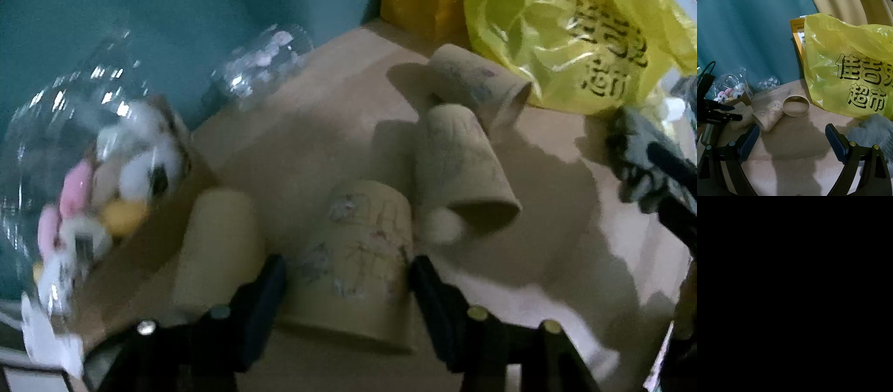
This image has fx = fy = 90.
From the lens, the yellow plastic bag at (858,72) is about 0.17 meters away.
Taking depth into account, the yellow plastic bag at (858,72) and pixel (770,96) are 0.35 meters apart.
The distance separating pixel (743,43) and pixel (797,72) is roughly 0.29 meters.
The distance from the camera to pixel (750,168) is 0.16 meters.
